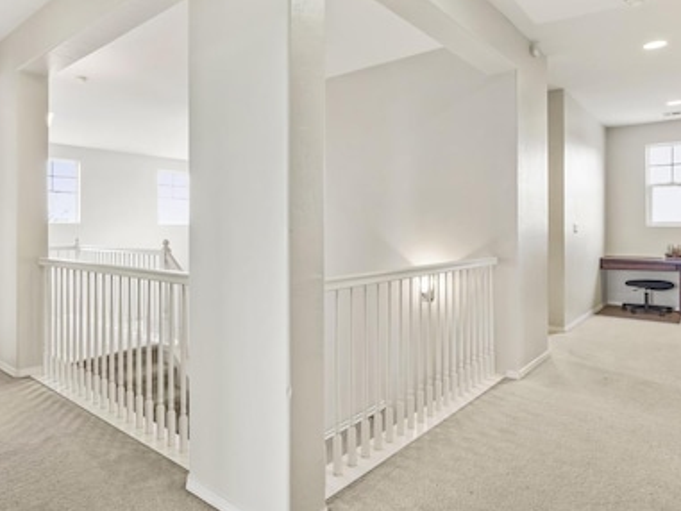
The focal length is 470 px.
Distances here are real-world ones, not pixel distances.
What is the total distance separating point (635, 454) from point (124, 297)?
319 cm

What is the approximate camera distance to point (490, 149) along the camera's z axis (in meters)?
3.86

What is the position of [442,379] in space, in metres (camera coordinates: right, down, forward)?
(0.67, 0.82, 3.30)

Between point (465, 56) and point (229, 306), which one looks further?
point (465, 56)

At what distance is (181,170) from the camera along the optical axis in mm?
10054

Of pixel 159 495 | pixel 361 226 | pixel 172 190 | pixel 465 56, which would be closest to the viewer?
pixel 159 495

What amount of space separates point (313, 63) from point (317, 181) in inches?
18.1

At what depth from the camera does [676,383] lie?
378 cm

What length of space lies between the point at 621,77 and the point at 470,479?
445cm

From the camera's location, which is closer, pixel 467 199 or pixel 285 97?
pixel 285 97

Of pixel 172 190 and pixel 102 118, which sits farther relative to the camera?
pixel 172 190

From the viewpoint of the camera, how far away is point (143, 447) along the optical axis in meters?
2.57

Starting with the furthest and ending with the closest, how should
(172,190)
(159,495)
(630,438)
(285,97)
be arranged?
(172,190) → (630,438) → (159,495) → (285,97)

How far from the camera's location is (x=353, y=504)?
2111 mm

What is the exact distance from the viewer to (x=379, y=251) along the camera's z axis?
4792mm

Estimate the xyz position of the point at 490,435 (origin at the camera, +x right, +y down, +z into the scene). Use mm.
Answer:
(846, 1010, 2846)

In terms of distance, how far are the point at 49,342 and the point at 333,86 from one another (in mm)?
3650

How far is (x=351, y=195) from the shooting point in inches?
197

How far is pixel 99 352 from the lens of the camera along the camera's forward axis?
3187mm

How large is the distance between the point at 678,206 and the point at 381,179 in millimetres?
5003

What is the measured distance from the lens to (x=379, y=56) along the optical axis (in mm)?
4328

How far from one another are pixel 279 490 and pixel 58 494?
108 centimetres

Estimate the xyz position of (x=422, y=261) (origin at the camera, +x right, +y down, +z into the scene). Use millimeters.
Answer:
(737, 38, 4401)
